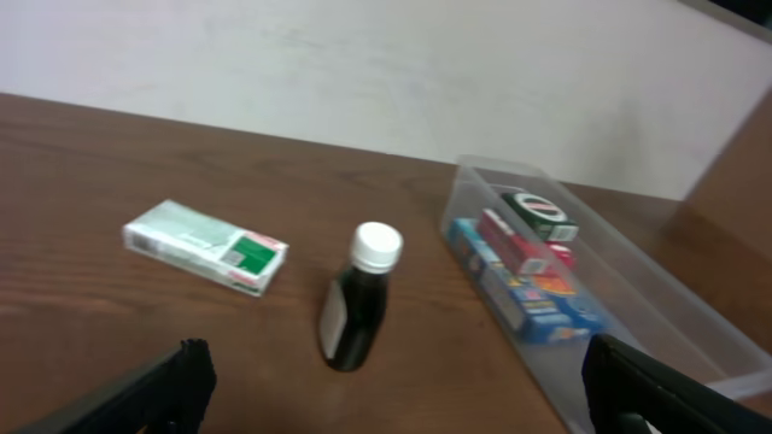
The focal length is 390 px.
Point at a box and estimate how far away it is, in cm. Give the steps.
Pixel: (218, 251)
Edges: (136, 218), (276, 272)
Apparent span = sqrt((276 - 136)^2 + (272 - 218)^2) = 150 px
Real span ≈ 12.5 cm
Depth = focal length * real span / apparent span = 390 * 12.5 / 150 = 32.5 cm
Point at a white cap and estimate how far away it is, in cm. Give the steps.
Pixel: (376, 245)
Edges: (352, 242), (400, 254)
Apparent span = sqrt((400 - 352)^2 + (254 - 242)^2) = 49 px
Real span ≈ 3.1 cm
Depth = focal length * real span / apparent span = 390 * 3.1 / 49 = 24.7 cm
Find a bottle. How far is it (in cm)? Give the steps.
Pixel: (355, 305)
Edges: (331, 287), (385, 304)
Apparent span = sqrt((385 - 331)^2 + (304 - 287)^2) = 57 px
Real span ≈ 4.0 cm
Depth = focal length * real span / apparent span = 390 * 4.0 / 57 = 27.4 cm
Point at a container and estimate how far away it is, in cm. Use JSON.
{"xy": [660, 318], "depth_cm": 35.4}
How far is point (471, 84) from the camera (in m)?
0.623
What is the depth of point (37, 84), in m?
0.479
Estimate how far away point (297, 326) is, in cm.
31.4
